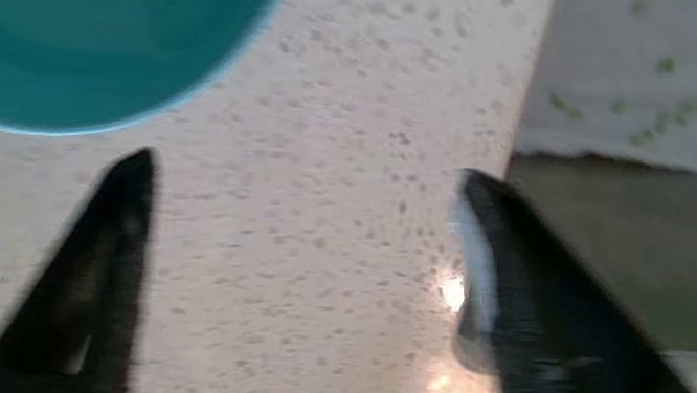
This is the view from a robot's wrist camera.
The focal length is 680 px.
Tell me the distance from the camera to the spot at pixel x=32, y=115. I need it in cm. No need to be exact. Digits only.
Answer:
17
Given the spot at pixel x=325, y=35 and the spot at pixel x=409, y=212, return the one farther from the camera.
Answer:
spot at pixel x=409, y=212
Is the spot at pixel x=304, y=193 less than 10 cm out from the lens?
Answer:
no
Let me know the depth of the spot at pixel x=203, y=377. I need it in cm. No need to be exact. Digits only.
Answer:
27
